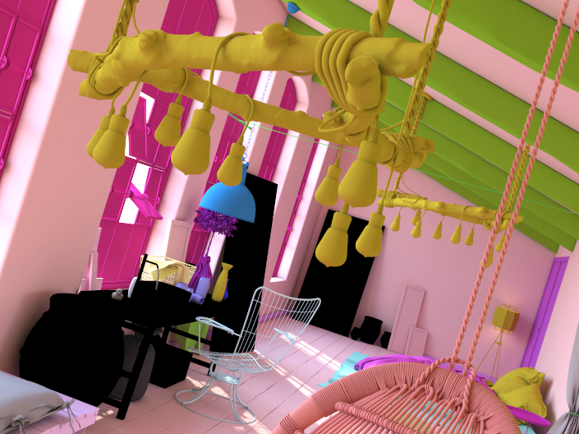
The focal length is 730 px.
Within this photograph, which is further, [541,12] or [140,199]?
[140,199]

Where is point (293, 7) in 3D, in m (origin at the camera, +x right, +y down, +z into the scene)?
(0.04, -1.88, 6.59)

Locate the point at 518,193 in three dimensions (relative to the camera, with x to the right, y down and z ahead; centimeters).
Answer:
(316, -32, 991)

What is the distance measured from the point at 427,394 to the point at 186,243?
19.1ft

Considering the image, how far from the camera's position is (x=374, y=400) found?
70.4 inches

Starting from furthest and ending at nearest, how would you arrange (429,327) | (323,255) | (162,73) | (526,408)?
(429,327)
(526,408)
(162,73)
(323,255)

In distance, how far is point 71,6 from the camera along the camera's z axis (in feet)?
15.5

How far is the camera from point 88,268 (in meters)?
6.16

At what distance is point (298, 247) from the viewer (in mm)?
13401

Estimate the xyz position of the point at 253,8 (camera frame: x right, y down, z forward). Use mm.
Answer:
(-368, -2137, 7538)

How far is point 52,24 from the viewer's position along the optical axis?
4.74 metres

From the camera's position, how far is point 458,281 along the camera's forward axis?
13.6 meters

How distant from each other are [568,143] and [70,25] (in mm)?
3974

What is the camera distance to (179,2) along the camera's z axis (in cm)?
642

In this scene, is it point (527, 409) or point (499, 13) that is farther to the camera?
point (527, 409)

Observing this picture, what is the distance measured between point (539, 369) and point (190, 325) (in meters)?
5.99

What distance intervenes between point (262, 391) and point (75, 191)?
337 cm

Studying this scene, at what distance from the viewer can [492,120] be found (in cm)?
615

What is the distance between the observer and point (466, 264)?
13.6m

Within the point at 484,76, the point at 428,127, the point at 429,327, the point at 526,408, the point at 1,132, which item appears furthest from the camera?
the point at 429,327

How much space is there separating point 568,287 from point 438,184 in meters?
3.67

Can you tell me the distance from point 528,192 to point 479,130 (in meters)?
2.20

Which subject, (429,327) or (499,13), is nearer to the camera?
(499,13)
